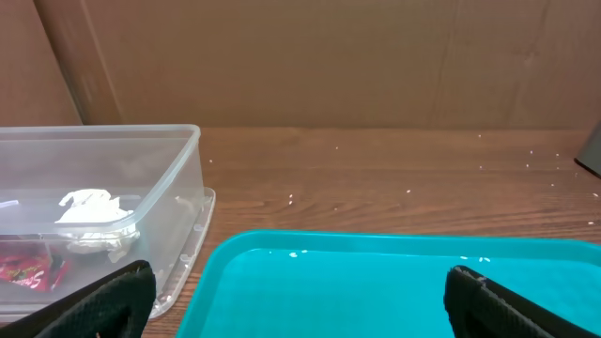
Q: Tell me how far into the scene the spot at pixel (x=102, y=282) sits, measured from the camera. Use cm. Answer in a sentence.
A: The camera sees the spot at pixel (x=102, y=282) at a depth of 7.5 cm.
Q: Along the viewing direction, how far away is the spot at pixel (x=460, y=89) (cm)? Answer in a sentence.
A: The z-distance from the camera to the spot at pixel (x=460, y=89) is 55.8 cm.
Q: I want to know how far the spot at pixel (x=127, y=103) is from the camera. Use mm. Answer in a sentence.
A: The spot at pixel (x=127, y=103) has a depth from the camera of 641 mm.
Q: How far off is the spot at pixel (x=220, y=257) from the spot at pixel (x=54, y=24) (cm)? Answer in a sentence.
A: The 3D distance between the spot at pixel (x=54, y=24) and the spot at pixel (x=220, y=257) comes to 59.3 cm.
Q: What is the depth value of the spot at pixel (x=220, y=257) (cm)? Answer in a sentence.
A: Seen from the camera, the spot at pixel (x=220, y=257) lies at a depth of 30.5 cm.
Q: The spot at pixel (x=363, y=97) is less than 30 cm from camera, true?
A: No.
